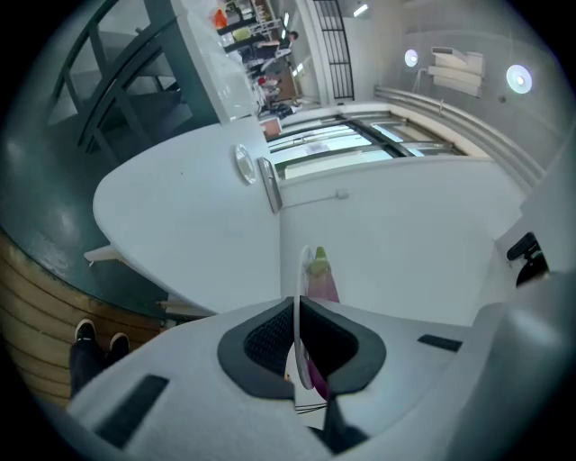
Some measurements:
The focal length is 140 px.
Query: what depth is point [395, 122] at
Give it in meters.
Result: 2.714 meters
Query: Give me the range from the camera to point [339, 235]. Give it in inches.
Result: 33.4 inches
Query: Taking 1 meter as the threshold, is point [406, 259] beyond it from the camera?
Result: no
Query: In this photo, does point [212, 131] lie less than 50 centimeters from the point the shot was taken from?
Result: yes
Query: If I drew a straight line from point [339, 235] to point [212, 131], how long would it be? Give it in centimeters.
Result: 82.1 centimeters
